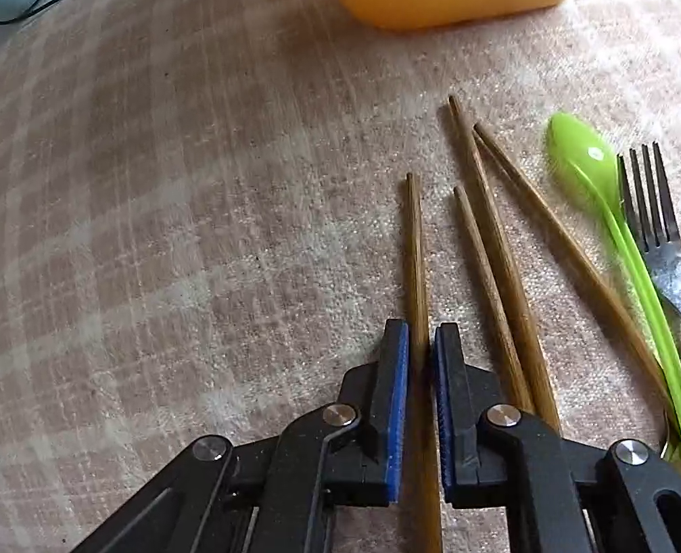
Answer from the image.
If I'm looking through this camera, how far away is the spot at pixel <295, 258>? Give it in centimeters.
Estimated at 13.6 centimeters.
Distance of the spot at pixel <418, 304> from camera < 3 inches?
no
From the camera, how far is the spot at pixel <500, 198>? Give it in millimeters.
The spot at pixel <500, 198> sits about 133 millimeters away.
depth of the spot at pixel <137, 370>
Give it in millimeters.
Maybe 134 millimeters.
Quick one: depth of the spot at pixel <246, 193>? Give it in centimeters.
The spot at pixel <246, 193> sits about 14.3 centimeters away.
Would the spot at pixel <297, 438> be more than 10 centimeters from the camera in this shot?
no
